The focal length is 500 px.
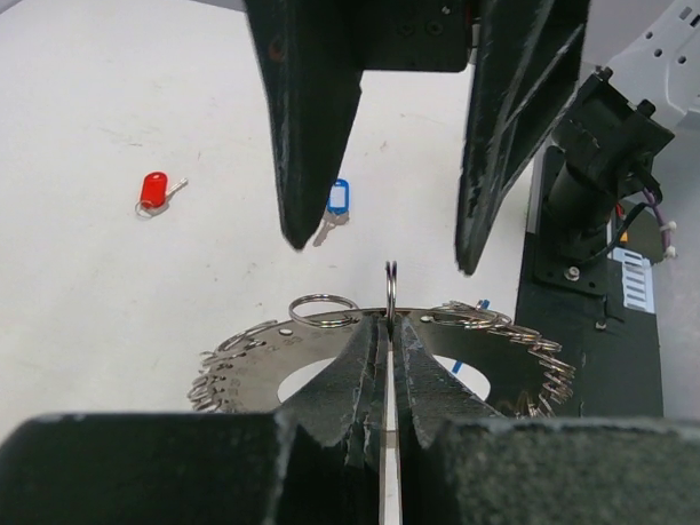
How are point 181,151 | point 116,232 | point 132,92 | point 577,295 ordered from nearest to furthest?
point 577,295 → point 116,232 → point 181,151 → point 132,92

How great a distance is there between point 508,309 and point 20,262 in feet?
1.378

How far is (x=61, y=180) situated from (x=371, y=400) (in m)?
0.511

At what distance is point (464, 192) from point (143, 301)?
35.9 cm

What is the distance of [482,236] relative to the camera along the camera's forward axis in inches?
5.47

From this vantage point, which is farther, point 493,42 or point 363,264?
point 363,264

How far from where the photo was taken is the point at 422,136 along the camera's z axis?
0.554 metres

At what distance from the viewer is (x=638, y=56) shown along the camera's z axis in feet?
1.178

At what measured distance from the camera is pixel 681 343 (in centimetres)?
41.0

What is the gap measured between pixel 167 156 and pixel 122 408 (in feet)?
0.868

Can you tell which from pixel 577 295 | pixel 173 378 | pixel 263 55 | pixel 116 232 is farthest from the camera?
pixel 116 232

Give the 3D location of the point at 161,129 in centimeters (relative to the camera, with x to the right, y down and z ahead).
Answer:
(-19.9, -14.1, 54.9)

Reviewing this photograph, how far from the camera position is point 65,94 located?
579 millimetres

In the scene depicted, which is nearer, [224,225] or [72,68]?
[224,225]

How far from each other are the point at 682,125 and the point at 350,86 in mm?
603

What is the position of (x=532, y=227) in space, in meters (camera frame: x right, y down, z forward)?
(0.183, -0.036, 0.483)

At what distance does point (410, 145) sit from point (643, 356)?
12.30 inches

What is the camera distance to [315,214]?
160 millimetres

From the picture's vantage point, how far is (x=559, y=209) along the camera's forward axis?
459 mm

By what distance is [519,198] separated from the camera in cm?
50.5

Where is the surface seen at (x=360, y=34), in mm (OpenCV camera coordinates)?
(4, -78, 171)

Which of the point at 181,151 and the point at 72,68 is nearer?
the point at 181,151

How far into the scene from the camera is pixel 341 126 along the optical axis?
174 mm
